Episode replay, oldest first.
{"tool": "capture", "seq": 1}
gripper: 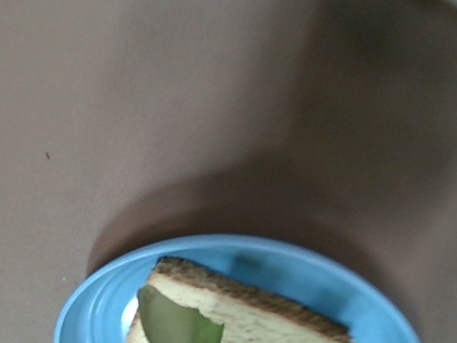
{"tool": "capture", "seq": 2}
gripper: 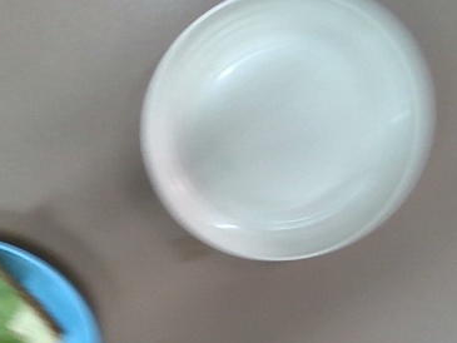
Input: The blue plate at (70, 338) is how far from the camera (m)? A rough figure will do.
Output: Approx. 0.42 m.
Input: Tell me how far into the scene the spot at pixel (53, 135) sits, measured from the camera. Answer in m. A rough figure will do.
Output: Approx. 0.37 m.
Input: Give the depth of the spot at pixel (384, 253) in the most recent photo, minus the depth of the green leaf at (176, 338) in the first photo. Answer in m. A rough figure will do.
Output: 0.26 m.
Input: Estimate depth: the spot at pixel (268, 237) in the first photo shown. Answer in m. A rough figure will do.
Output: Approx. 0.23 m.
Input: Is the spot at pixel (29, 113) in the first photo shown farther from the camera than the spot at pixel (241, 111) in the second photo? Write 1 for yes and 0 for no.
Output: 0
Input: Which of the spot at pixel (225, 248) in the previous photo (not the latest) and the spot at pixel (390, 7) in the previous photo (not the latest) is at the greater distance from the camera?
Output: The spot at pixel (225, 248) in the previous photo (not the latest).
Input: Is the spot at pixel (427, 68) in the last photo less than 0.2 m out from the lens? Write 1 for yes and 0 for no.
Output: 0
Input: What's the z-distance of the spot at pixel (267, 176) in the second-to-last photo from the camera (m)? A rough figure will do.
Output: Approx. 0.22 m.
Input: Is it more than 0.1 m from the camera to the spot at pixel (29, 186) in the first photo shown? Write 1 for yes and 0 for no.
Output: 1
